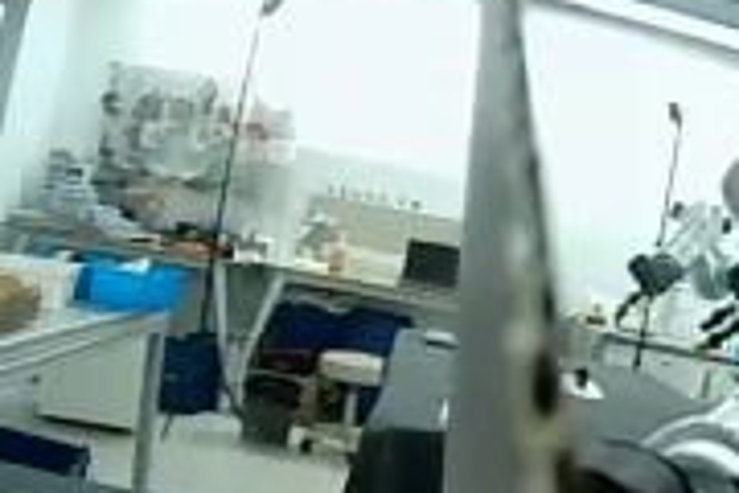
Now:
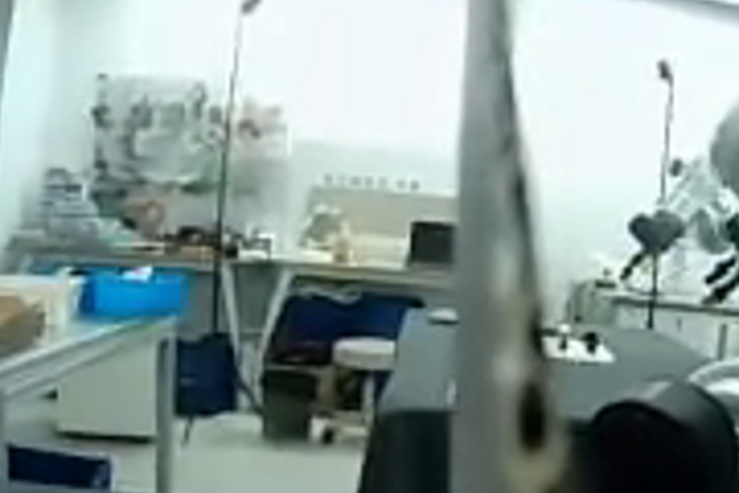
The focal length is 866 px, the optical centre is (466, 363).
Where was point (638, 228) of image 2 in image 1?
[637, 267]
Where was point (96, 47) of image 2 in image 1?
[112, 34]
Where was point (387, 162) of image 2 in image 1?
[390, 179]
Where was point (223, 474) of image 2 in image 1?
[200, 473]
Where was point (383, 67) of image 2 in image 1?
[396, 83]
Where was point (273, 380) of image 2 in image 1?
[257, 384]
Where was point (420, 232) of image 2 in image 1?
[417, 251]
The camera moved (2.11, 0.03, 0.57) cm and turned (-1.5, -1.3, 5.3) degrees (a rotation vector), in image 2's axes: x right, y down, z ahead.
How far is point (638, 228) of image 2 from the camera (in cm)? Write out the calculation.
Match in image 1: (637, 267)
Lens distortion: small
Without the rotation = (637, 267) rotated by (1.5, 1.3, -5.3) degrees = (647, 227)
Disparity in x = 647 - 638 = 9 px, too small to triangulate
Estimated depth ≈ 211.6 cm
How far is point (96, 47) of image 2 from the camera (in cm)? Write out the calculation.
Match in image 1: (112, 34)
Lens distortion: too large to triangulate
Estimated depth ≈ 431.4 cm
